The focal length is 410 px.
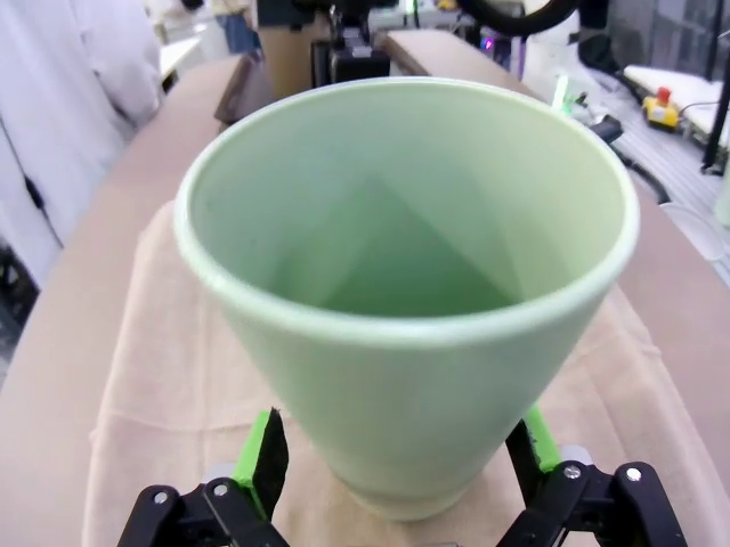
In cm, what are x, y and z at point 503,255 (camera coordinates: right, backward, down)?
(4.0, -11.5, -0.7)

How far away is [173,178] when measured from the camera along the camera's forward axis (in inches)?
16.65

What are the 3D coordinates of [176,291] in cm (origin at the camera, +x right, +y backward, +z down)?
(-13.4, -27.3, 0.8)

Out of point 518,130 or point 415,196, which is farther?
point 415,196

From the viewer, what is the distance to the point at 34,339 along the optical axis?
0.881 feet

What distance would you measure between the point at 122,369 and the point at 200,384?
0.053 m

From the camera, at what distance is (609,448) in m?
0.174

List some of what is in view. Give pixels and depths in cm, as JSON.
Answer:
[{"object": "green cup", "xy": [400, 286], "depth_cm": 14.0}]

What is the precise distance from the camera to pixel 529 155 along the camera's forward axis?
9.2cm

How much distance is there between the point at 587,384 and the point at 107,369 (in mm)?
304

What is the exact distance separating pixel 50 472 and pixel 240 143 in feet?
0.823

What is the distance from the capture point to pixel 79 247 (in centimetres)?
35.0

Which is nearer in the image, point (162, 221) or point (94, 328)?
point (94, 328)

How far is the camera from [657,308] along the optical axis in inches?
9.59

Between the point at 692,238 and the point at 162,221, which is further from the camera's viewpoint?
the point at 692,238

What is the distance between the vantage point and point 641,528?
0.064 meters

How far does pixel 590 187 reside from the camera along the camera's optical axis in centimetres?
7.7

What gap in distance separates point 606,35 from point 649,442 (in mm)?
2576
